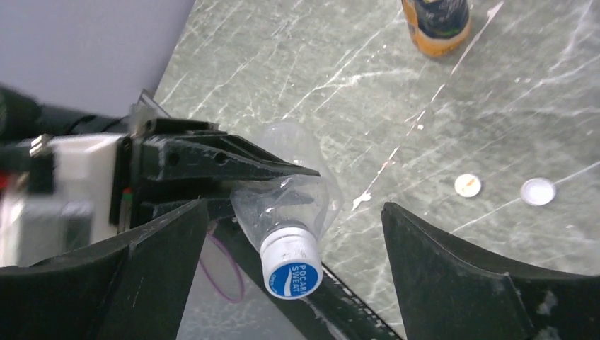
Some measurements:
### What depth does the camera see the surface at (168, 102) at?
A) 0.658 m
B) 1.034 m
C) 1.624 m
A) 0.658 m

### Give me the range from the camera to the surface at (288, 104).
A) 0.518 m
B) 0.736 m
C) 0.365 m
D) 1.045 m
A) 0.518 m

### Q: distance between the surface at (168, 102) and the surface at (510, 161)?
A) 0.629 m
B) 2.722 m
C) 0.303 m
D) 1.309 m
A) 0.629 m

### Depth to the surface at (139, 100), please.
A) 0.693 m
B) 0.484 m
A) 0.693 m

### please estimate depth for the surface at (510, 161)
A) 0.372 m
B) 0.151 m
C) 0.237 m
A) 0.372 m

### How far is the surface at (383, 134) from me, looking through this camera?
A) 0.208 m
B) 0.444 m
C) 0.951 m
B) 0.444 m

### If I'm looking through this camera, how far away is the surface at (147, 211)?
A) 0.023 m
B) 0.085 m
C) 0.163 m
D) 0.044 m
C) 0.163 m

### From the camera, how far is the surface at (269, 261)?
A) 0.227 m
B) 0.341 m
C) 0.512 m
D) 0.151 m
D) 0.151 m

